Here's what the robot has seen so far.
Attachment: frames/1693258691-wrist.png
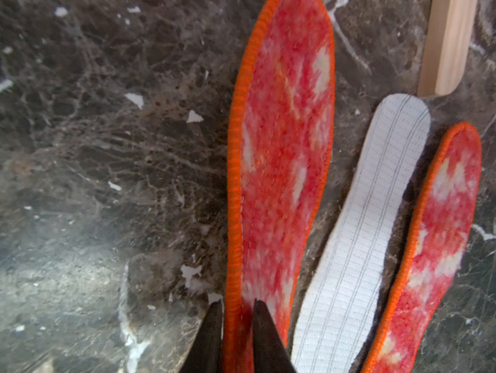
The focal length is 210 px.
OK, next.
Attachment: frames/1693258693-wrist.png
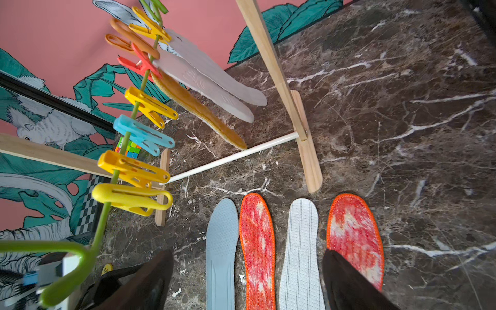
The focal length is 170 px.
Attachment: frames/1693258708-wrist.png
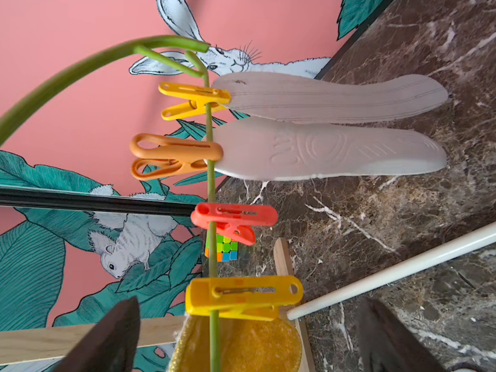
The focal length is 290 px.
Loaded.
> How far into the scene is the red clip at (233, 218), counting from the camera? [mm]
161
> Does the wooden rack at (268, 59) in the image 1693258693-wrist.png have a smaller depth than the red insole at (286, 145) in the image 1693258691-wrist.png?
no
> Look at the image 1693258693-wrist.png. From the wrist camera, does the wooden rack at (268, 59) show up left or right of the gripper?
right
